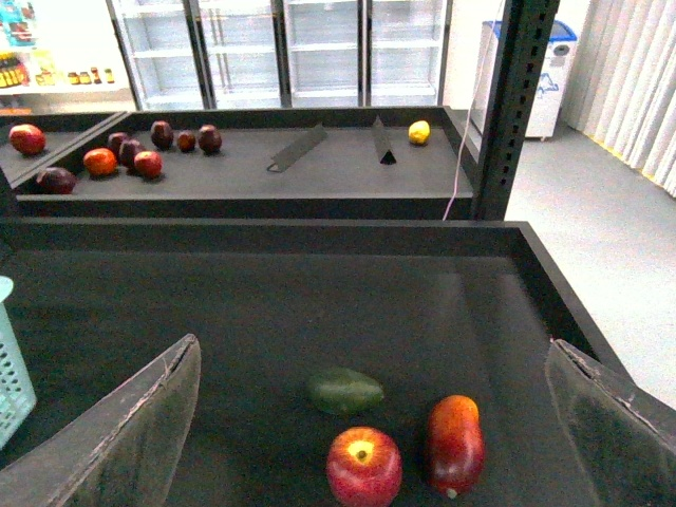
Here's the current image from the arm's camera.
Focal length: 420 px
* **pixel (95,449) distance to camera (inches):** 2.5
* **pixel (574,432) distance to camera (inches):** 3.5
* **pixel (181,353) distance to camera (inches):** 3.5
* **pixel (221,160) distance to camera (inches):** 52.2
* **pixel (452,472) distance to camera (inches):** 17.4
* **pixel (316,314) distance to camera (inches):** 28.2
